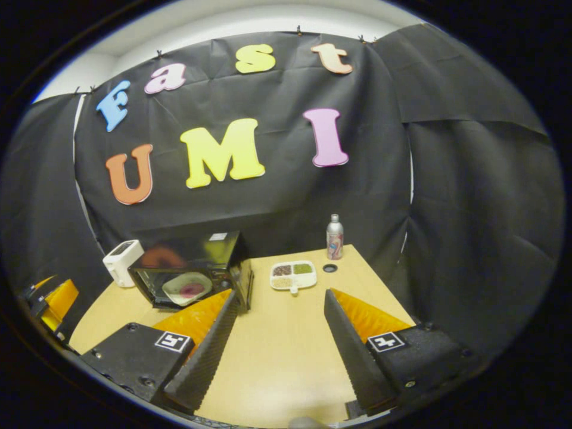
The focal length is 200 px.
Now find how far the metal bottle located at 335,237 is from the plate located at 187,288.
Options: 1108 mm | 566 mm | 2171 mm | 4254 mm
566 mm
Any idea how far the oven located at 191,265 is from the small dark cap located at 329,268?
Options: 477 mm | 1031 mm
477 mm
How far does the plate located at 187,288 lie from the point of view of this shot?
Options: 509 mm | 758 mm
509 mm
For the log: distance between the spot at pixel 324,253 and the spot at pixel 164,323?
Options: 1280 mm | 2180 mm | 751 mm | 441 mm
751 mm
